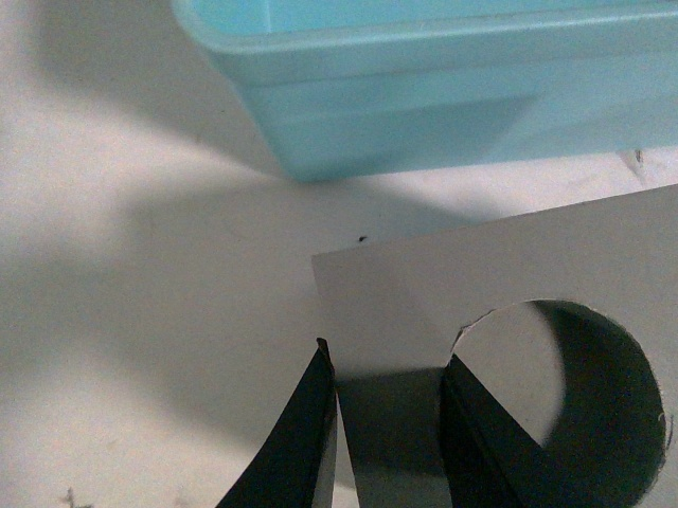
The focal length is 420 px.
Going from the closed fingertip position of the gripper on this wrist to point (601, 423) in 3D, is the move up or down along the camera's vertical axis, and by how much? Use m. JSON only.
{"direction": "down", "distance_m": 0.019}

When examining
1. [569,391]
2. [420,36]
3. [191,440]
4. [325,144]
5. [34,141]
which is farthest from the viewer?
[34,141]

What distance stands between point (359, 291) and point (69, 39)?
0.672ft

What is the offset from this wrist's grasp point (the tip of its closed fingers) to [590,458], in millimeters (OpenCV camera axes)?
(53, 27, 1)

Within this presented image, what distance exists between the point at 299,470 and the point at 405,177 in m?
0.15

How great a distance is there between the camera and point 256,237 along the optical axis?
183 millimetres

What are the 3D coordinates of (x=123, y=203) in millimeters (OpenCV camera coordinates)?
(-95, -25, 185)

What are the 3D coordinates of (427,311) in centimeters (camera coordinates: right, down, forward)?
(1.9, 1.1, 9.2)

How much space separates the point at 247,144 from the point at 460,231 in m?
0.13

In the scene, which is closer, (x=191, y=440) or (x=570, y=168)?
(x=191, y=440)

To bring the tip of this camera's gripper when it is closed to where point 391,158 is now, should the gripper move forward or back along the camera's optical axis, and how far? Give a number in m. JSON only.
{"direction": "forward", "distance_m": 0.063}

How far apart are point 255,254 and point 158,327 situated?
50 millimetres

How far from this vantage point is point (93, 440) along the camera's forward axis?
0.17m

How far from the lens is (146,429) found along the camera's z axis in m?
0.17

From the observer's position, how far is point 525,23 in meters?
0.08

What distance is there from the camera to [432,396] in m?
0.09

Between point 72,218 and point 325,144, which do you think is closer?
point 325,144

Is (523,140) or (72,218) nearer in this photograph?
(523,140)

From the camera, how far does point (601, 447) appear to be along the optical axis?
0.10m

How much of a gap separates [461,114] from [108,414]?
17.2 centimetres

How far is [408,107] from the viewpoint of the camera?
0.386ft

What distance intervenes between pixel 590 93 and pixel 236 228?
0.14m

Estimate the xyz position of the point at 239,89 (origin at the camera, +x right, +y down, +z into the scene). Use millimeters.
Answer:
(-24, -41, 100)

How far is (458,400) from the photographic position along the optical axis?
0.08 meters

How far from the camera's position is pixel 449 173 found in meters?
0.19

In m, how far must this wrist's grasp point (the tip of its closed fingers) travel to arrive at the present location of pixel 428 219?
0.10

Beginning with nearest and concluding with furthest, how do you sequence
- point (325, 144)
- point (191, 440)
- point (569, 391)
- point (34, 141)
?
1. point (569, 391)
2. point (325, 144)
3. point (191, 440)
4. point (34, 141)
